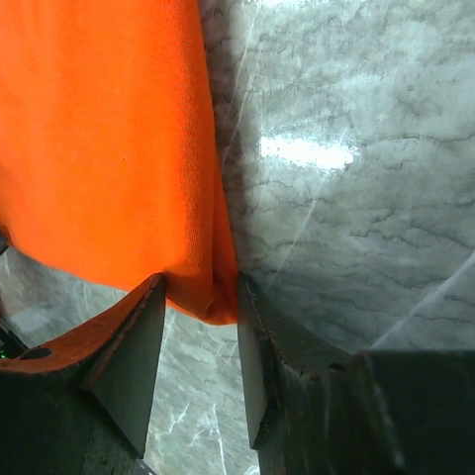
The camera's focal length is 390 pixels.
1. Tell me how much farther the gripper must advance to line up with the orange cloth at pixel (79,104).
Approx. 6.3cm.
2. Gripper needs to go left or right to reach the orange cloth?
Left!
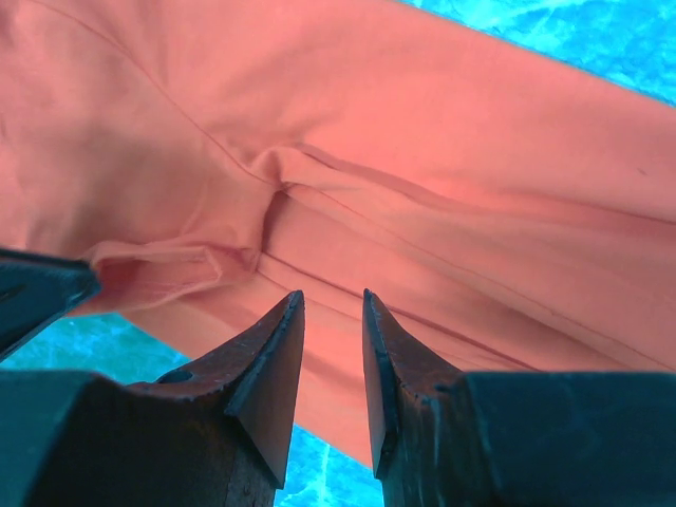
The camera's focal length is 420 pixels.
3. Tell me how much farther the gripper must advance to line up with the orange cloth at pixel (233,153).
Approx. 9.6cm.
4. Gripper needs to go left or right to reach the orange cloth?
Left!
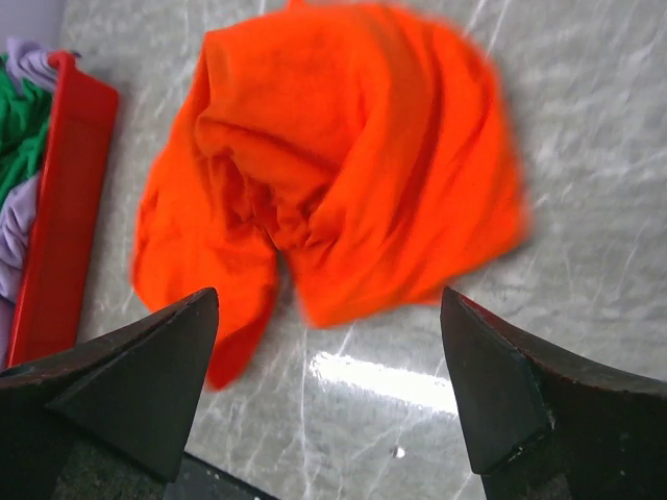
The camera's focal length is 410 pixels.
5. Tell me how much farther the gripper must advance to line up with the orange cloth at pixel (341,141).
Approx. 17.6cm.
